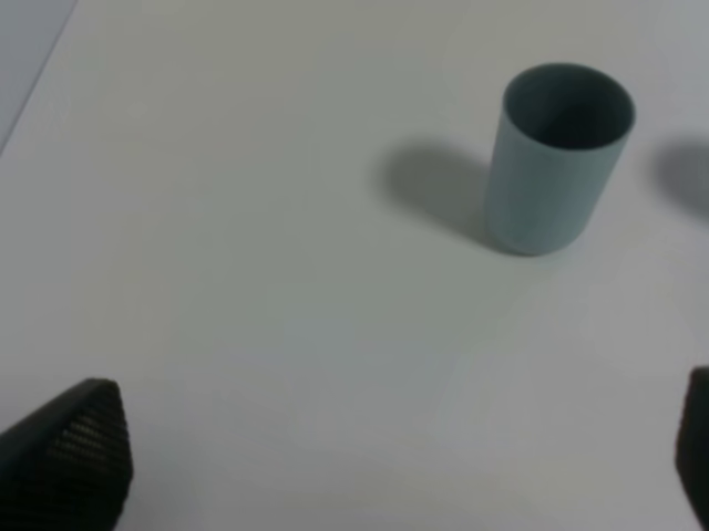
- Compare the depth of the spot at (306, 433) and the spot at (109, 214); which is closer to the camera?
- the spot at (306, 433)
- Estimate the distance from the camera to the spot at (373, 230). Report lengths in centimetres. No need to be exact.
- 43 cm
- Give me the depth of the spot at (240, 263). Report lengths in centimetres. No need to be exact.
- 42 cm
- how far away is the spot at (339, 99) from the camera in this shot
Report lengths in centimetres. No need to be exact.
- 51 cm
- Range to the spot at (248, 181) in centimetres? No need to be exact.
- 46 cm
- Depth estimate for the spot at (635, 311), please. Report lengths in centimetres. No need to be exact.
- 39 cm
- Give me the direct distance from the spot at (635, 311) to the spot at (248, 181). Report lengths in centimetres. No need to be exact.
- 26 cm
